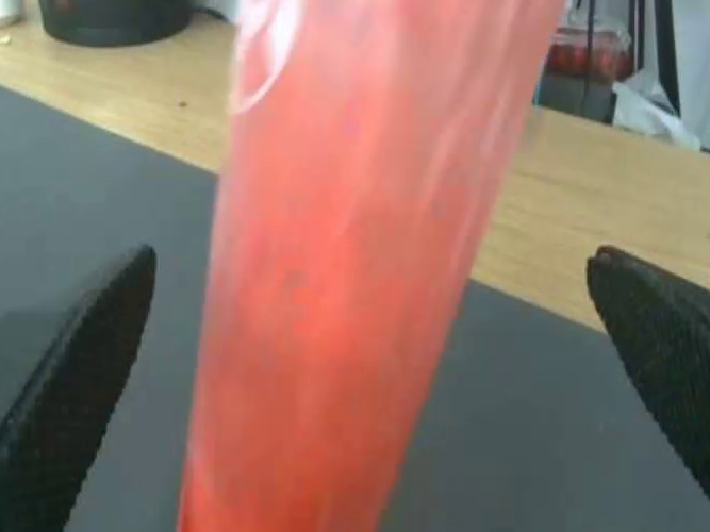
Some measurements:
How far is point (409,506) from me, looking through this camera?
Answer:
around 19.6cm
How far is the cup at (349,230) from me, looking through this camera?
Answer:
around 10.4cm
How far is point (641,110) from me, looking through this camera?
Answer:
around 162.3cm
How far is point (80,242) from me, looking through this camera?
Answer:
around 28.5cm
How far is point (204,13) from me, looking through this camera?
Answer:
around 58.7cm
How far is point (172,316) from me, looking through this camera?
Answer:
around 25.1cm
